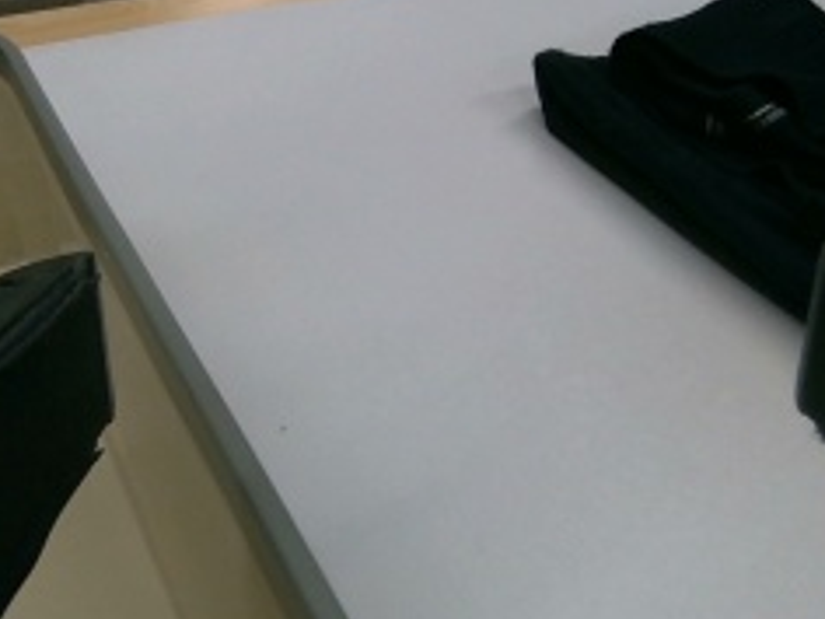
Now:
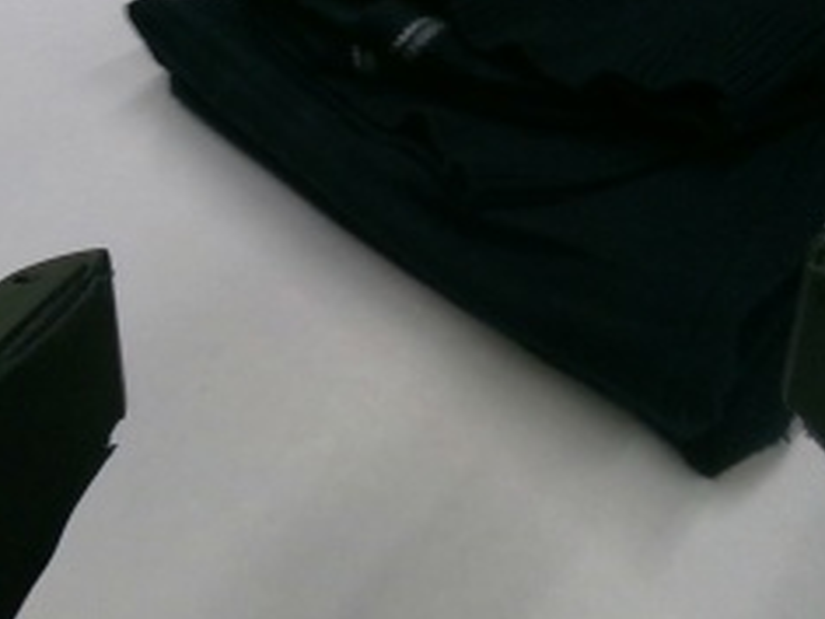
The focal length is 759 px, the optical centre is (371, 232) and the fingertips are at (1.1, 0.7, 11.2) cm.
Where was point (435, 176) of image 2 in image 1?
[788, 208]
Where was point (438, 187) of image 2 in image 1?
[792, 215]
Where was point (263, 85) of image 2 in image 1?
[643, 127]
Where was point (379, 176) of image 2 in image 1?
[738, 202]
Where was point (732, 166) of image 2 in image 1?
out of view
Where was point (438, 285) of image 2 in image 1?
[776, 284]
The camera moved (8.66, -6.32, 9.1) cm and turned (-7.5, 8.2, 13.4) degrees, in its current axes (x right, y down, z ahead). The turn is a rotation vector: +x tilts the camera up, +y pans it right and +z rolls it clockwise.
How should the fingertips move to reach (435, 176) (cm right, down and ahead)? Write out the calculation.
Same point in image 1: (788, 208)
Lens distortion: small
With the camera's turn undone = (788, 208) rotated by (7.5, -8.2, -13.4) degrees = (636, 33)
Disparity in x = 636 - 435 = 201 px
Pixels from centre = 636 - 371 = 265 px
Depth = (focal length * move right - pixels from centre * move ahead) / disparity = (759 * 8.66 - 265 * 9.1) / 201 = (6572.94 - 2411.5) / 201 = 4161.44 / 201 = 20.7 cm
Right of the camera = (x - centre x) * depth / focal length = (435 - 371) * 20.7 / 759 = 1.7 cm
Down from the camera = (y - centre y) * depth / focal length = (176 - 232) * 20.7 / 759 = -1.5 cm
From the fingertips = (right, down, depth) - fingertips = (1.7, -1.5, 20.7) - (1.1, 0.7, 11.2) = (0.6, -2.2, 9.5) cm
Would closing now pinch that exact spot? no
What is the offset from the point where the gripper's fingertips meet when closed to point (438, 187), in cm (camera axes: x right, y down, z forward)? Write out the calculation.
Same point in image 1: (792, 215)
Lens distortion: small
With the camera's turn undone = (792, 215) rotated by (7.5, -8.2, -13.4) degrees = (641, 39)
Disparity in x = 641 - 438 = 203 px
Pixels from centre = 641 - 371 = 270 px
Depth = (focal length * move right - pixels from centre * move ahead) / disparity = (759 * 8.66 - 270 * 9.1) / 203 = (6572.94 - 2457) / 203 = 4115.94 / 203 = 20.3 cm
Right of the camera = (x - centre x) * depth / focal length = (438 - 371) * 20.3 / 759 = 1.8 cm
Down from the camera = (y - centre y) * depth / focal length = (187 - 232) * 20.3 / 759 = -1.2 cm
From the fingertips = (right, down, depth) - fingertips = (1.8, -1.2, 20.3) - (1.1, 0.7, 11.2) = (0.7, -1.9, 9.1) cm
Would closing now pinch that exact spot? no
